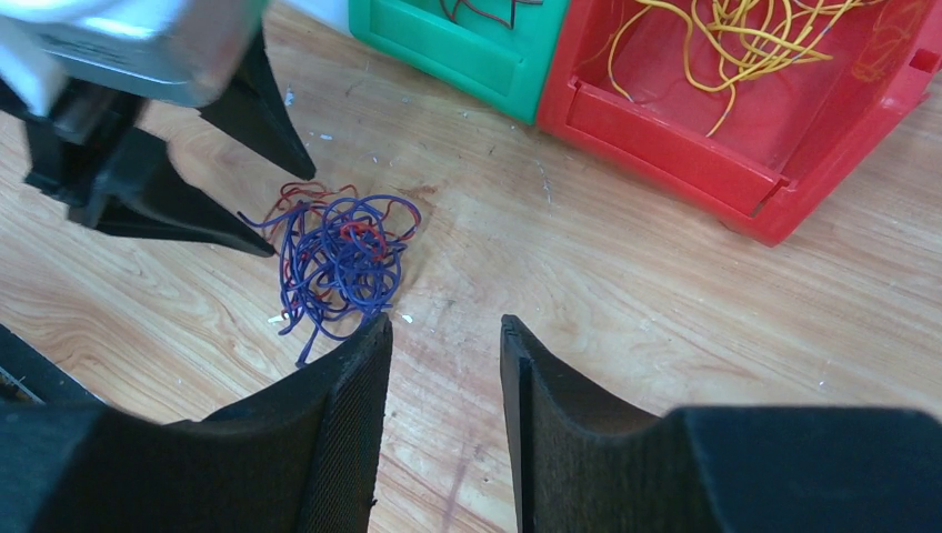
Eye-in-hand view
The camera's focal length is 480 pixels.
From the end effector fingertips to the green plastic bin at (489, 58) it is 0.14 m.
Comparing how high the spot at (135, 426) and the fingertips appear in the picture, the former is lower.
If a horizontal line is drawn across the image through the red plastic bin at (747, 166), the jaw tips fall below it.
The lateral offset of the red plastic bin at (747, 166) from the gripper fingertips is 0.12 m to the right.
